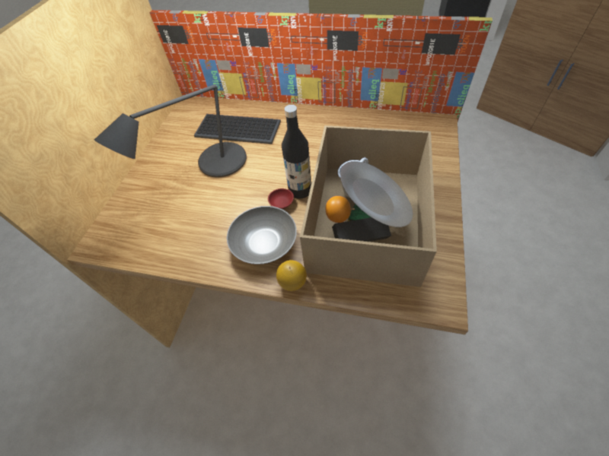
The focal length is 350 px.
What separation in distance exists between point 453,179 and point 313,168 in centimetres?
44.4

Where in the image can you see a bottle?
[296, 156]

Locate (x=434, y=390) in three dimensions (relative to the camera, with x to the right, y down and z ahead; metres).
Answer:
(0.545, 0.682, 1.464)

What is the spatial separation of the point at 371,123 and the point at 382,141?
0.283 m

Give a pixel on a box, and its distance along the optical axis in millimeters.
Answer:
[361, 230], 915 millimeters

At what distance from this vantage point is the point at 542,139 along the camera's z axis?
7.520 ft

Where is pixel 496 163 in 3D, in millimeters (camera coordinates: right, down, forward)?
(1210, -410, 2198)

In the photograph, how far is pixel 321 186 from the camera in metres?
1.050

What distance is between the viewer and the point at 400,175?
1.114 metres

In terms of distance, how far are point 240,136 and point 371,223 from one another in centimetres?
61.6

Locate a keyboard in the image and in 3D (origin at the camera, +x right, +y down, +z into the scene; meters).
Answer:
(239,128), at (-0.240, -0.366, 1.286)

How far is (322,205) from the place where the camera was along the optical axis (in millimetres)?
1063

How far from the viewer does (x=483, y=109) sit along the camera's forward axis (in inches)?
97.87

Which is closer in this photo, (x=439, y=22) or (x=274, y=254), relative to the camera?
(x=274, y=254)

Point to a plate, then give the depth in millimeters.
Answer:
(376, 194), 935 millimeters

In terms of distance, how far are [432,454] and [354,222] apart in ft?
3.411

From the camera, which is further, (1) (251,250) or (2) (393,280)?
(1) (251,250)

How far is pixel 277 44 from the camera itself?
1204 millimetres

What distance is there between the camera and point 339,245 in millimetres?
797

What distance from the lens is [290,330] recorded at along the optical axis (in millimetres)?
1659
